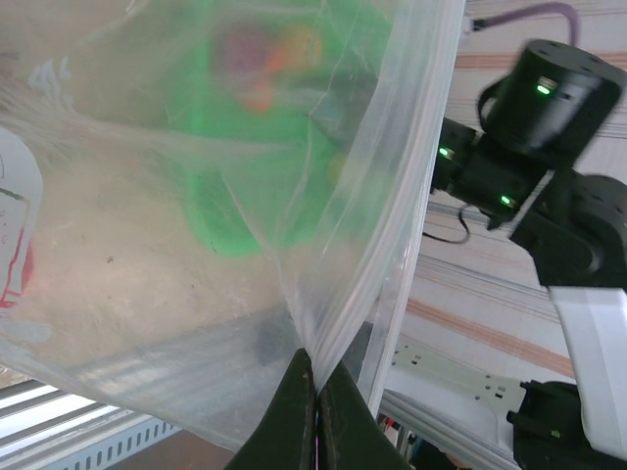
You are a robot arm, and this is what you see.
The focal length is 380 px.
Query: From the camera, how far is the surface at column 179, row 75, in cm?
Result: Somewhere near 31.7 cm.
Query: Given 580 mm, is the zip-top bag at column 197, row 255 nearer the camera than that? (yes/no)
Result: yes
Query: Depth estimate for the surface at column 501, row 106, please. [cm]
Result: It's 26.7 cm away.
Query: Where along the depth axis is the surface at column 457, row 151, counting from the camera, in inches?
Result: The depth is 11.6 in.
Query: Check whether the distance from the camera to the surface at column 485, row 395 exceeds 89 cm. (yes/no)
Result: no
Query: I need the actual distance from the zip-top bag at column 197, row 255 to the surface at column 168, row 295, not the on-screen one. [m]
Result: It comes to 0.048 m.
